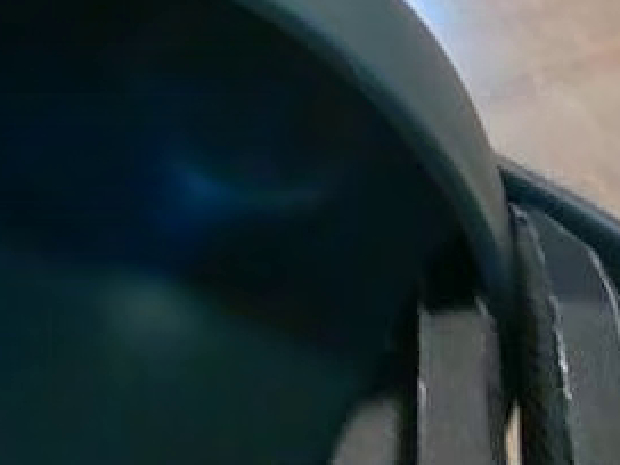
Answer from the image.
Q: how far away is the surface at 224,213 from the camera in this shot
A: about 134 mm
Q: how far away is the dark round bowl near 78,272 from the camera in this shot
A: about 132 mm
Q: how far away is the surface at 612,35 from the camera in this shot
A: about 375 mm
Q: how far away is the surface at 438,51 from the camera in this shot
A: about 91 mm
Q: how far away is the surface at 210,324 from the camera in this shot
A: about 133 mm
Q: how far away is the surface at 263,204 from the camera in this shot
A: about 133 mm
